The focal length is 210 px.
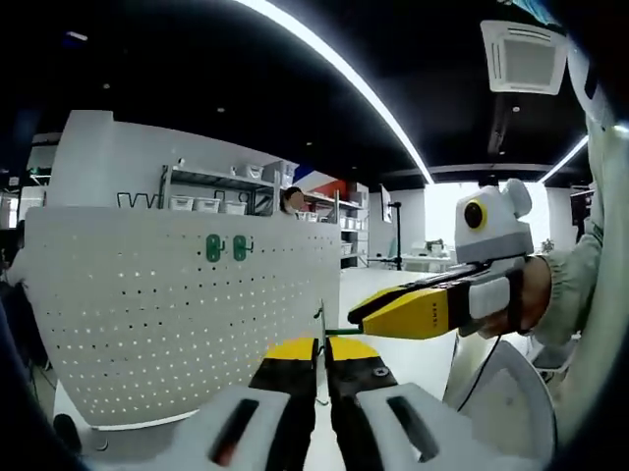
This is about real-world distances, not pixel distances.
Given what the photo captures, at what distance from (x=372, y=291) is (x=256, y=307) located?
98.7 cm

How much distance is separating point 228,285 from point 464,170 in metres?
5.718

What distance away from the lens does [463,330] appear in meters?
0.104

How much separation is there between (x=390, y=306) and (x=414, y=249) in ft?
13.887

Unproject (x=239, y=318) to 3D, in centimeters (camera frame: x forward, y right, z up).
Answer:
(33.6, -14.1, -14.1)

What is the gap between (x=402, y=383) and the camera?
367 millimetres

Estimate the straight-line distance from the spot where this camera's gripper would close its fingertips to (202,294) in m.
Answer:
0.242

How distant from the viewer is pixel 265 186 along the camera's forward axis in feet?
9.309

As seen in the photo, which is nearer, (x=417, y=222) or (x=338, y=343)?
(x=338, y=343)

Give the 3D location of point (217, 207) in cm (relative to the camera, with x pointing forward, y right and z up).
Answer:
(216.8, -114.3, 37.0)

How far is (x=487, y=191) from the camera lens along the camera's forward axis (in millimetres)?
129

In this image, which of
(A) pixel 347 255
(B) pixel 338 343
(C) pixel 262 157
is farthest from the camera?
(A) pixel 347 255

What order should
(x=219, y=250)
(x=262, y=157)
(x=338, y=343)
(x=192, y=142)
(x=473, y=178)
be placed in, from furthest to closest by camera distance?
(x=473, y=178), (x=262, y=157), (x=192, y=142), (x=219, y=250), (x=338, y=343)

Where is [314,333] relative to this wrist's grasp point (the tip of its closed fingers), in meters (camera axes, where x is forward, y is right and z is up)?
(0.383, -0.005, -0.194)

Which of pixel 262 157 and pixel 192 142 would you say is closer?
pixel 192 142

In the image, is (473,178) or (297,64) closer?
(297,64)

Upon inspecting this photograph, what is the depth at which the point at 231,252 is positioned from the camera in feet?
1.074

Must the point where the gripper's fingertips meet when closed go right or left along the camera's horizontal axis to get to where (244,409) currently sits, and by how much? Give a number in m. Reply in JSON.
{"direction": "left", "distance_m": 0.020}

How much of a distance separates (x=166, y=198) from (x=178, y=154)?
0.983m

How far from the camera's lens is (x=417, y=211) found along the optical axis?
539.7 centimetres

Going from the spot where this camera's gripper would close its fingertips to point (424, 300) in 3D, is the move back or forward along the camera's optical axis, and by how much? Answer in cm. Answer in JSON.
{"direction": "back", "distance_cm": 3.0}

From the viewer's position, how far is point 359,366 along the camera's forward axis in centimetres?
7.0

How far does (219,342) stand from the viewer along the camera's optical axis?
0.300 m

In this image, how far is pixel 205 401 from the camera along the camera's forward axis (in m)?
0.256

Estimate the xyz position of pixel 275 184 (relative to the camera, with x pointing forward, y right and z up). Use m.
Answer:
(2.740, -0.575, 0.751)

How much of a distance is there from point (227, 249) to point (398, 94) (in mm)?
2922

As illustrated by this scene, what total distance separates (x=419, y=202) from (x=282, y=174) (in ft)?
13.741
